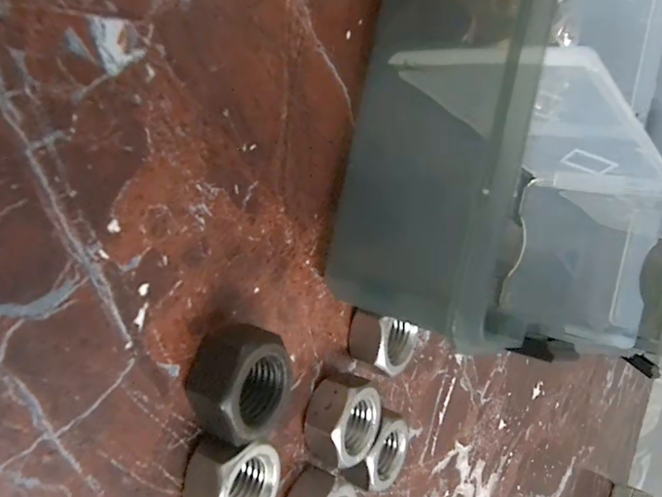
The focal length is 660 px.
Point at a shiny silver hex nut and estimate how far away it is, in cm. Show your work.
Position in the image: (349, 405)
Opposite edges: (330, 470), (353, 376)
Apparent size = √((353 − 330)² + (470 − 376)²) = 97 px
Actual size ≈ 2.7 cm
Distance = focal length × actual size ÷ apparent size = 660 × 2.7 ÷ 97 = 18.4 cm
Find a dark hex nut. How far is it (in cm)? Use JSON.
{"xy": [238, 381], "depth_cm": 14.9}
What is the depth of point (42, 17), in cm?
11.3
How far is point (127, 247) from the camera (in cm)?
13.6
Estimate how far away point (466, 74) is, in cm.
16.0
